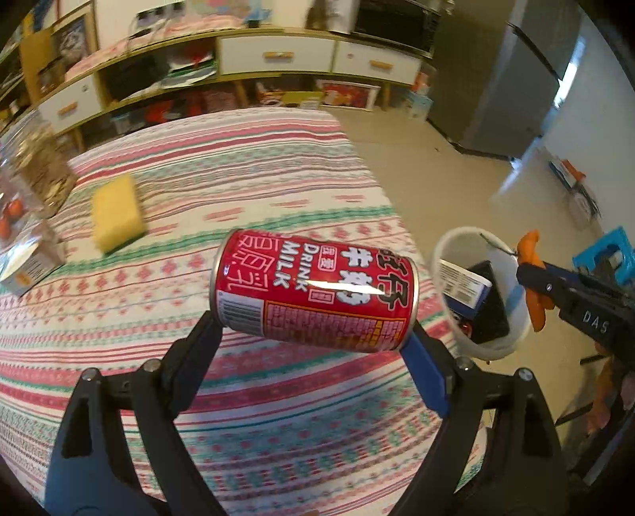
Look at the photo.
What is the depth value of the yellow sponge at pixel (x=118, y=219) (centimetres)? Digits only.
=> 18.7
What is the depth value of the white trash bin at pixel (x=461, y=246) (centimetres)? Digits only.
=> 30.6
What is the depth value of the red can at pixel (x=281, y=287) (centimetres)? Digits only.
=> 8.6
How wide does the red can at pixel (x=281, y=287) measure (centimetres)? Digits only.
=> 4.2
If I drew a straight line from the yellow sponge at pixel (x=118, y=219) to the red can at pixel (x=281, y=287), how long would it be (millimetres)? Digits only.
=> 208
